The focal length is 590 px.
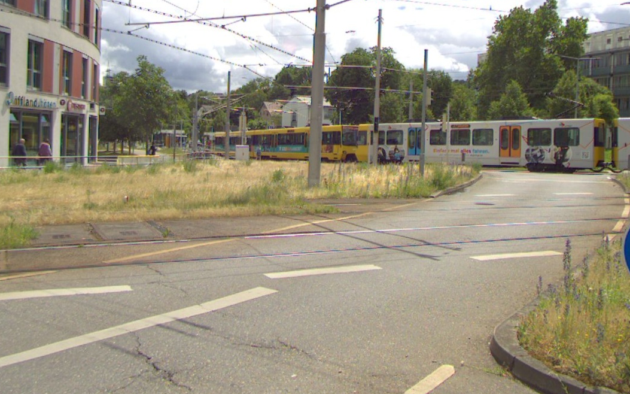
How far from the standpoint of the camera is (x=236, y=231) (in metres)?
9.45

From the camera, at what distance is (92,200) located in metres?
12.3

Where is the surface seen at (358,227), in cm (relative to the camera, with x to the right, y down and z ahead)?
(70, 48, 1010)

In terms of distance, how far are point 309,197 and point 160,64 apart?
35.0m

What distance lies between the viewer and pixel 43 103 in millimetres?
32270

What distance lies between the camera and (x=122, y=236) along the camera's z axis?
28.4 feet

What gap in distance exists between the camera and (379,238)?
9.15m

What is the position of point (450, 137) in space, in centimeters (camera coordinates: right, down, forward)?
(994, -428, 4463)

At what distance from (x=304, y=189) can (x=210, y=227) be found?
20.3 feet

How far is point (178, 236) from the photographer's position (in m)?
8.81

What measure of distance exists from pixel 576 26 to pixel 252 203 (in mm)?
77753

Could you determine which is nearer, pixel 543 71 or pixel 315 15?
pixel 315 15

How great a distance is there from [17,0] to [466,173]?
2389 centimetres

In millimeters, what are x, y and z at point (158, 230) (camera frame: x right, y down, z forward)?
(-2465, 505, 9177)

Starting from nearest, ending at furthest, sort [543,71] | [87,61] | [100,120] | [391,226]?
[391,226] → [87,61] → [100,120] → [543,71]

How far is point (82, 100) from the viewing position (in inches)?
1519

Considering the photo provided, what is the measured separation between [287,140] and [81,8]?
2668 cm

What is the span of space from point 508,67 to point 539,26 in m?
8.59

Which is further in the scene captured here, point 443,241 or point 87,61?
point 87,61

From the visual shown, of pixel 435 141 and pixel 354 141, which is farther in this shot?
pixel 354 141

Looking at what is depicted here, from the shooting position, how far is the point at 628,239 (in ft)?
13.5

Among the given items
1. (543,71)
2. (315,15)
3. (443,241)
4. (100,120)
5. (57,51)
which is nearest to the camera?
(443,241)

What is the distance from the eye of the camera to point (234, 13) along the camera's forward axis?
58.8ft
